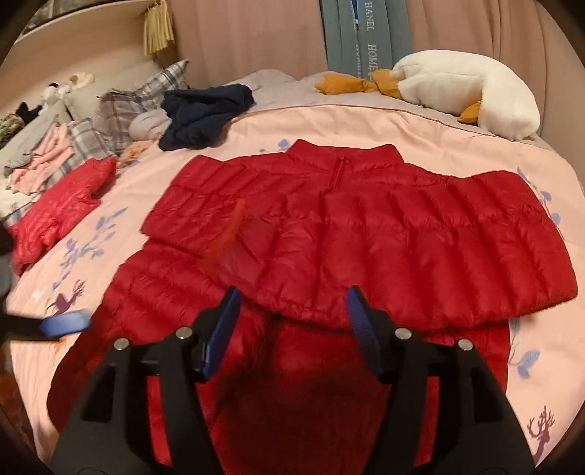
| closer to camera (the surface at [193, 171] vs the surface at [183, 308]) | The surface at [183, 308]. |
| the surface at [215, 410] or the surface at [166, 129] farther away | The surface at [166, 129]. |
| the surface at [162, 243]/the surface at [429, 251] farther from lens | The surface at [162, 243]. |
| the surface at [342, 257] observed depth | 165 mm. |
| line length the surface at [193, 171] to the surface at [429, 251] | 320 mm. |
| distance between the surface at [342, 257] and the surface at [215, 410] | 140 mm. |
